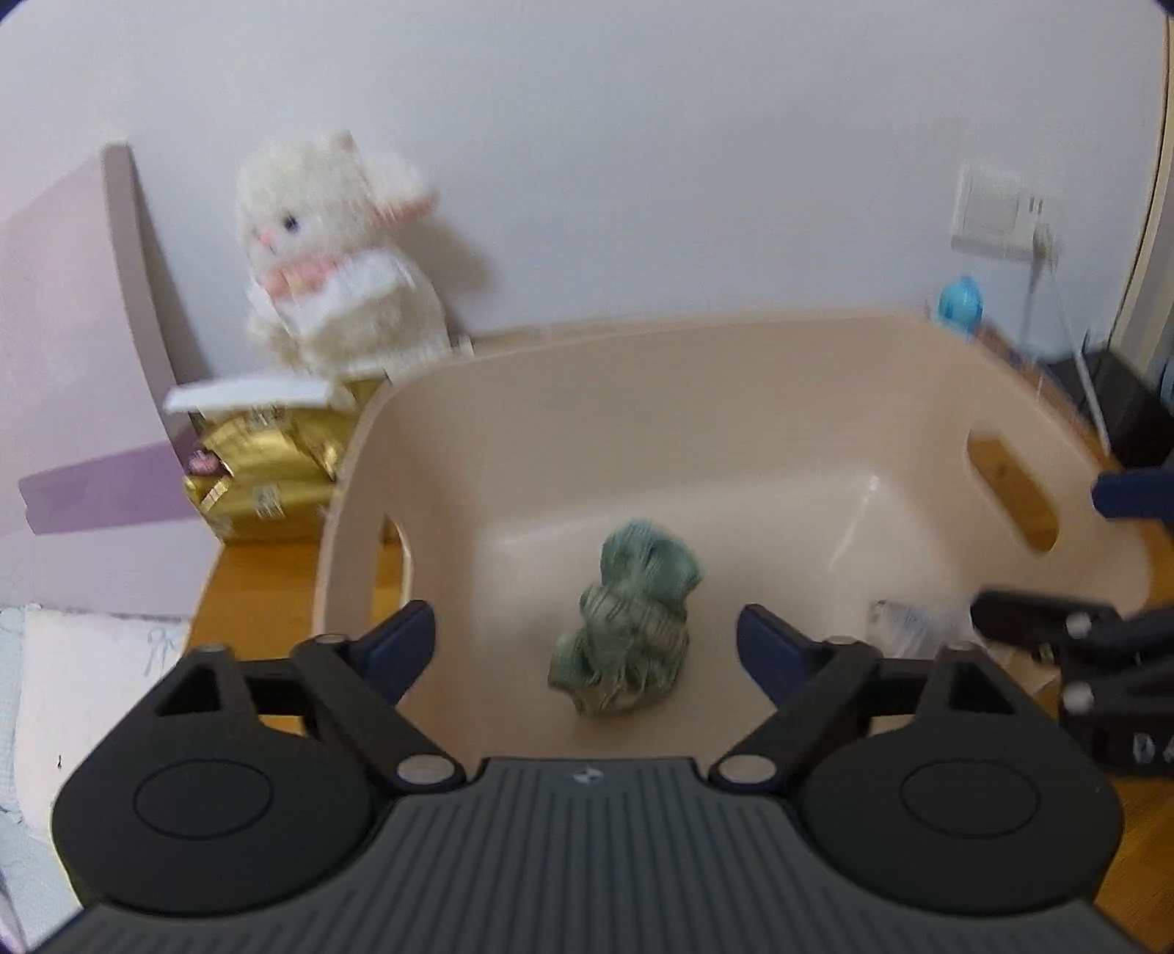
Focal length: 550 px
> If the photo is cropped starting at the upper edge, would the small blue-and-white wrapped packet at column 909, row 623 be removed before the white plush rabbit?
no
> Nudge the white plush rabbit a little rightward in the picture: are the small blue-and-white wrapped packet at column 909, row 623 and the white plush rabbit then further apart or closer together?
closer together
